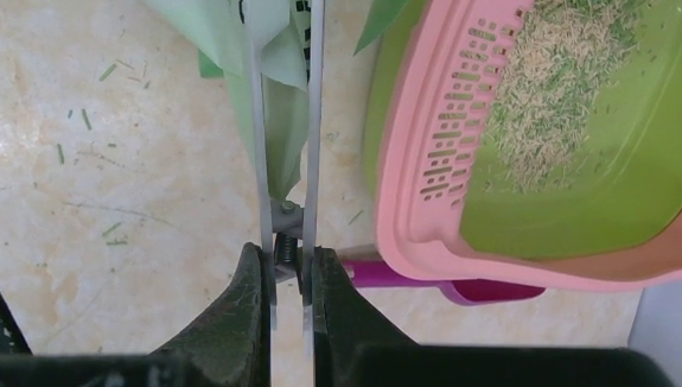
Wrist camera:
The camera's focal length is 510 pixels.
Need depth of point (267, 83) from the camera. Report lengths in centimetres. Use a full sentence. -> Point (267, 83) lies at roughly 13.1 cm from the camera.
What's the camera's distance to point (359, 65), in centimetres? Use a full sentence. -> The camera is separated from point (359, 65) by 39.2 cm.
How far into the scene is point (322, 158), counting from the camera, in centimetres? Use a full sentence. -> The distance from the camera to point (322, 158) is 41.8 cm.
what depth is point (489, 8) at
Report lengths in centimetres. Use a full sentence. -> In camera coordinates, point (489, 8) has a depth of 29.6 cm.
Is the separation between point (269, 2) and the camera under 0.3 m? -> yes
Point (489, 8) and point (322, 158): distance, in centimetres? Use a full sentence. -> As the crow flies, point (489, 8) to point (322, 158) is 17.6 cm.
